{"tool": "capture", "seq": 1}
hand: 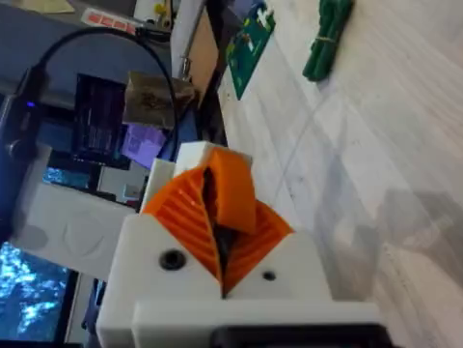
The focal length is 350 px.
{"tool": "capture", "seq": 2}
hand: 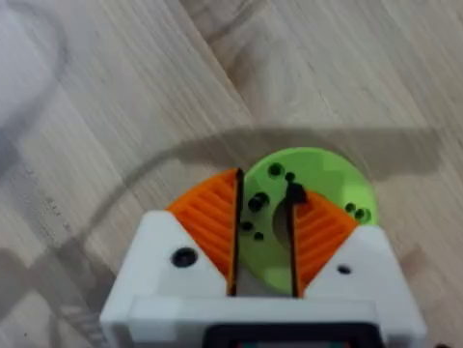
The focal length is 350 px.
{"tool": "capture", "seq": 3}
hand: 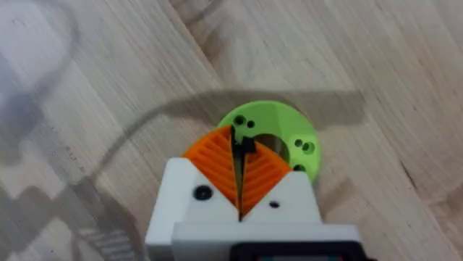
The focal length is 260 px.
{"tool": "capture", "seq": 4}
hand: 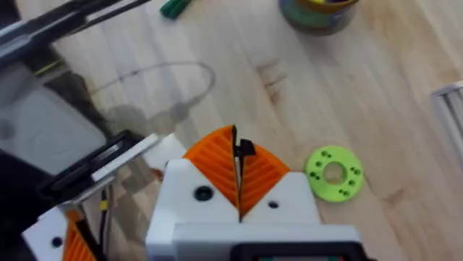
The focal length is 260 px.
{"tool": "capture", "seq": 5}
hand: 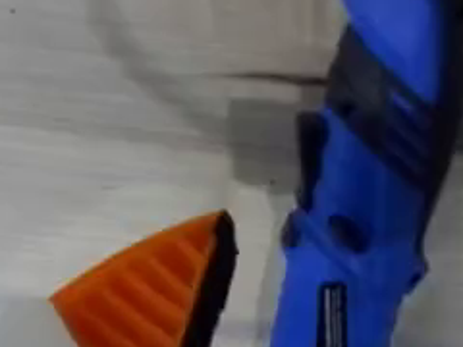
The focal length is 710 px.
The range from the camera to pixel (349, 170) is twenty-three centimetres.
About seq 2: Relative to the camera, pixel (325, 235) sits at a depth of sixteen centimetres.
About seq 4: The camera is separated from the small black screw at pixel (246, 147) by eighteen centimetres.
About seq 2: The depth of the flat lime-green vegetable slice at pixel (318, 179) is nineteen centimetres.
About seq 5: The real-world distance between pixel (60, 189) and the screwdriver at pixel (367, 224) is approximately thirteen centimetres.
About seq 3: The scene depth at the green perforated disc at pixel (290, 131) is twenty centimetres.
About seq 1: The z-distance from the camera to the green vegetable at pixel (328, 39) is forty centimetres.
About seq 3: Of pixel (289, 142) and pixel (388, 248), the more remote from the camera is pixel (388, 248).
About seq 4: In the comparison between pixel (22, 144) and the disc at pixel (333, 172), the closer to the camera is pixel (22, 144).
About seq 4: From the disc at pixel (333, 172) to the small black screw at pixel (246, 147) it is thirty centimetres.
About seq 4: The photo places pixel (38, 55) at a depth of eighteen centimetres.
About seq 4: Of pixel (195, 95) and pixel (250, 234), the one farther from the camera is pixel (195, 95).
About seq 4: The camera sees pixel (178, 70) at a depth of forty-seven centimetres.
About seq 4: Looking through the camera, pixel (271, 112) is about forty-five centimetres away.
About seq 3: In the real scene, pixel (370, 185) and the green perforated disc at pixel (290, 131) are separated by ten centimetres, point to point.
